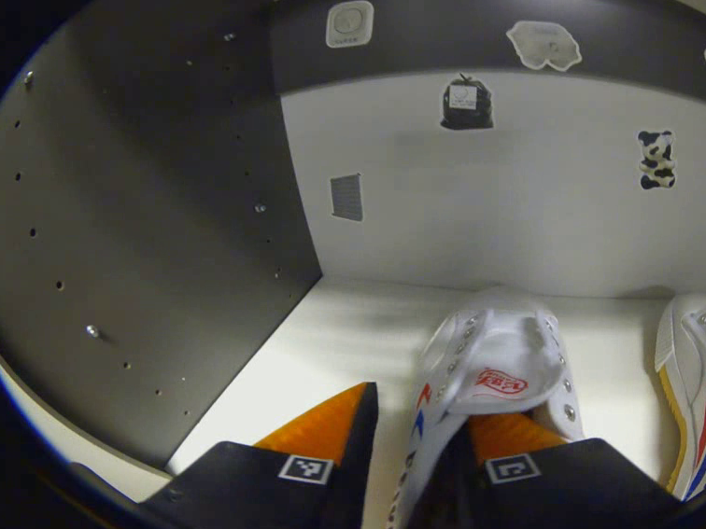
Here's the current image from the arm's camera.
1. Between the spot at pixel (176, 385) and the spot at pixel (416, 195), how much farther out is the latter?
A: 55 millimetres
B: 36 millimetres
A
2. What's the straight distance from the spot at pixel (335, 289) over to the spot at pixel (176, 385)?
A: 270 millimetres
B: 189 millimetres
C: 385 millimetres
B
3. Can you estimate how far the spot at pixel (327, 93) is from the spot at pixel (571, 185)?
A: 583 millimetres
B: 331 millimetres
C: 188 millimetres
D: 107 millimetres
C
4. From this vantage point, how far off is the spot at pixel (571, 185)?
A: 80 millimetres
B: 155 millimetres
B
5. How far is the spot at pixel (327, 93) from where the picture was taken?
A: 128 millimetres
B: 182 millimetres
B
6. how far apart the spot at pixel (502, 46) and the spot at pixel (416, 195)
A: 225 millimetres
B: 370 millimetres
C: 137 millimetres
C
